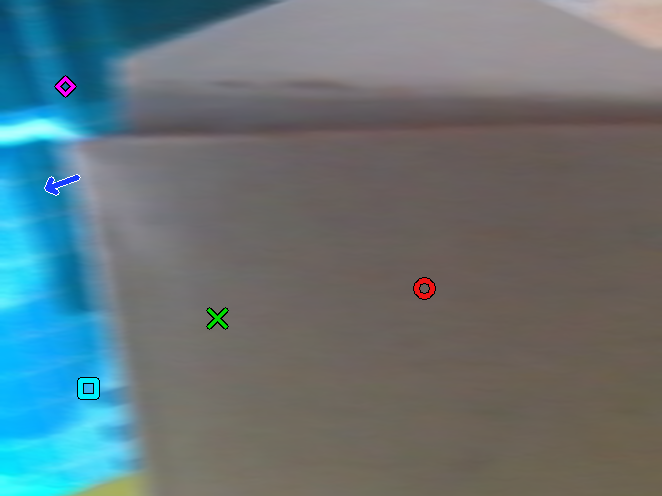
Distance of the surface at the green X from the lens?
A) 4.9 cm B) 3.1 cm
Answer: A
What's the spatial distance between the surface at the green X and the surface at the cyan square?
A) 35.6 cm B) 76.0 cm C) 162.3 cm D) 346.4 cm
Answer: B
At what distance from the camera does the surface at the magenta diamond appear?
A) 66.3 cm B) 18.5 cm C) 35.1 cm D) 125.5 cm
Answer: A
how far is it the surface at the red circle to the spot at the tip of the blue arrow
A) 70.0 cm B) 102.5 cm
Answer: A
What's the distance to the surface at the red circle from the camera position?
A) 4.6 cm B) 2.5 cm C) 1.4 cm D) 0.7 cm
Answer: A
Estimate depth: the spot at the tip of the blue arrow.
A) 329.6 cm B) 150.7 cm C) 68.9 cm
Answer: C
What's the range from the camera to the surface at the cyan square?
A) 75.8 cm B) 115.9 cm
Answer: A
